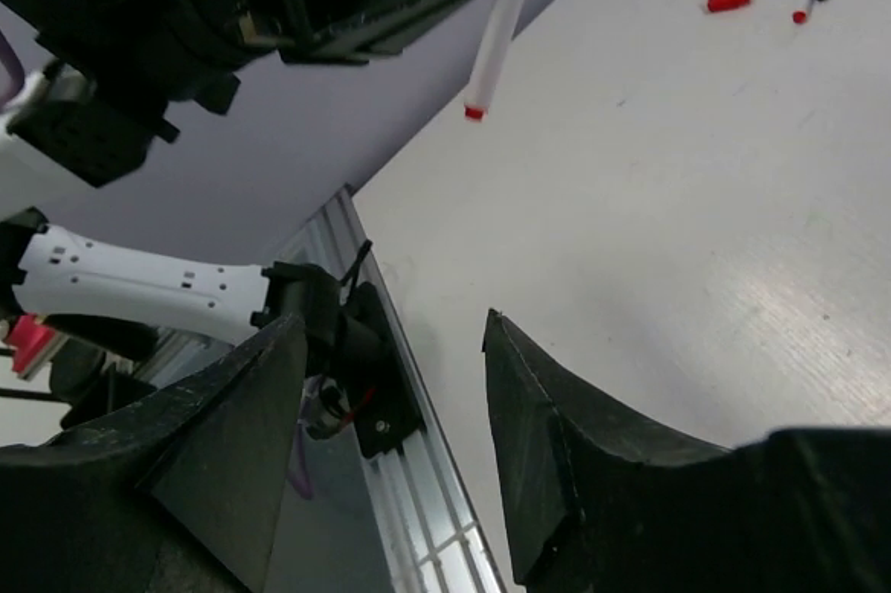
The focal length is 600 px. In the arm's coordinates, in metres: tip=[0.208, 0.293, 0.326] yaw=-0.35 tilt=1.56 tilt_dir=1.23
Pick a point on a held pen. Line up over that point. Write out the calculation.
Held pen: pixel (502, 26)
Spot straight below the gripper: (765, 557)
Offset right in the picture ≈ 0.038 m, after correcting for the viewing angle (in raw pixels, the point is left of the landing spot)
Offset up in the picture ≈ 0.105 m
Picture right, in the arm's axes = (cos(yaw), sin(yaw)) = (cos(-0.35), sin(-0.35)) = (0.939, -0.343)
Picture up, in the arm's axes = (-sin(yaw), cos(yaw)) = (0.343, 0.939)
Move = offset right × picture right + offset up × picture up = 0.038 × (0.939, -0.343) + 0.105 × (0.343, 0.939) = (0.072, 0.086) m
Target = tip + move = (0.208, 0.293) + (0.072, 0.086) = (0.280, 0.379) m
Distance to move = √(0.072² + 0.086²) = 0.112 m
Lined up already (within 0.02 m)? 0.112 ≥ 0.02, so no
